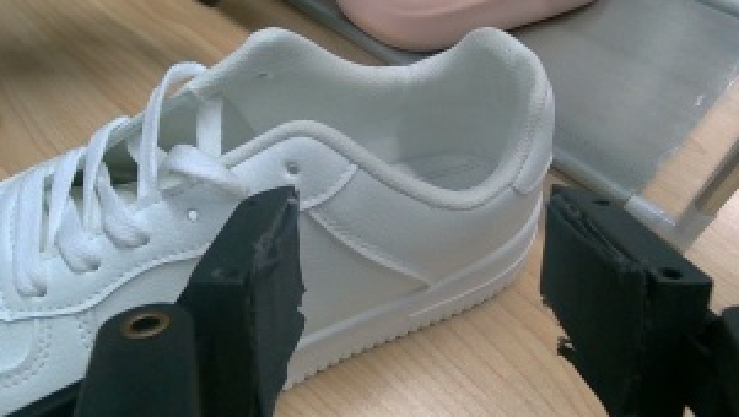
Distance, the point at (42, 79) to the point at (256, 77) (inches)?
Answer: 8.2
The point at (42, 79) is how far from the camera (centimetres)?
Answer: 31.5
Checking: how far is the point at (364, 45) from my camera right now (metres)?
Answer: 0.346
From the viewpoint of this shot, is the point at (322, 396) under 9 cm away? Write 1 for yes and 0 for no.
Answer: 0
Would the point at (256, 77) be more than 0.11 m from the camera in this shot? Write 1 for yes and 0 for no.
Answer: 1
